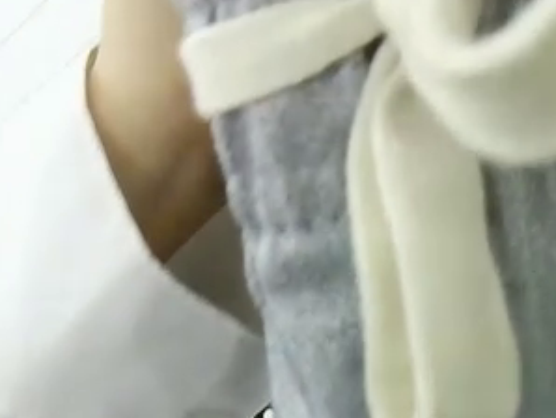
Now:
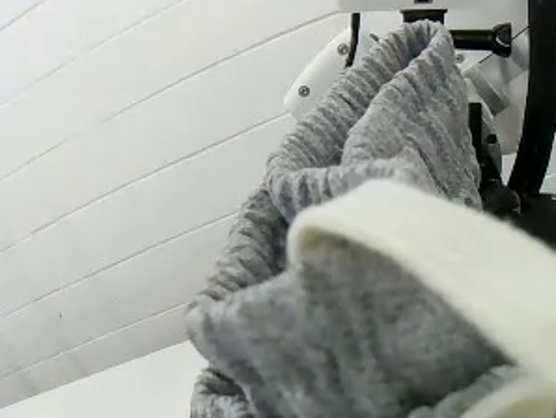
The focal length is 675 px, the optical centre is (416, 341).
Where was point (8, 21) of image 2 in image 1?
[33, 7]
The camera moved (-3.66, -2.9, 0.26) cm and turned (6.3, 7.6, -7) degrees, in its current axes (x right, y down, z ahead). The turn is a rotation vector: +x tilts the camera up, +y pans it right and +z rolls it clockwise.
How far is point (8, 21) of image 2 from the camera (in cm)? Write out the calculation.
Match in image 1: (33, 7)
Lens distortion: too large to triangulate
Depth ≈ 136.8 cm
